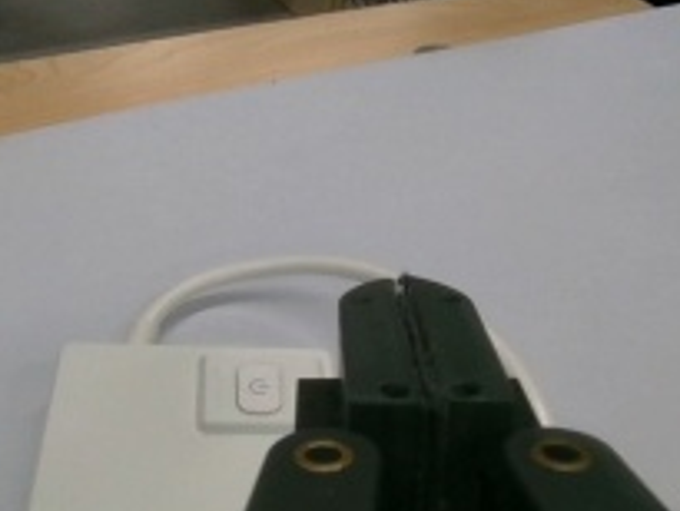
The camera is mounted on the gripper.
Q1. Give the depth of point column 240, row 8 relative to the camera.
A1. 182.5cm.

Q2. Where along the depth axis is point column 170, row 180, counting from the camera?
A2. The depth is 32.1cm.

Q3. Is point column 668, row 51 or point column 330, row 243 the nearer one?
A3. Point column 330, row 243 sits closer.

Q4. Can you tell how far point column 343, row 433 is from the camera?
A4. 7.5cm or so.

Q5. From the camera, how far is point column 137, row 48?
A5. Close to 44.1cm.

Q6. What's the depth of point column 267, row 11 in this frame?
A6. Looks like 184.0cm.

